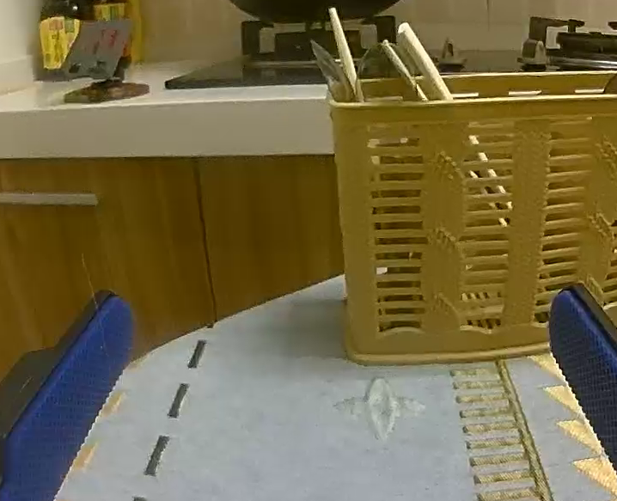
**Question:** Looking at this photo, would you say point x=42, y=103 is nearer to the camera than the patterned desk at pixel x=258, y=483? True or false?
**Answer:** false

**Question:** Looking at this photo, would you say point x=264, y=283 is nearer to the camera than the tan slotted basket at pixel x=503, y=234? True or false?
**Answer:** false

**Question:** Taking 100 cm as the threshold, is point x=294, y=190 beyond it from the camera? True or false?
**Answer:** false

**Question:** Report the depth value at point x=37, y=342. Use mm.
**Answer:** 613 mm

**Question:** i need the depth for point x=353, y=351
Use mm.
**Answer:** 296 mm

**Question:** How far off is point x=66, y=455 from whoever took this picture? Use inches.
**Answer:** 3.3 in

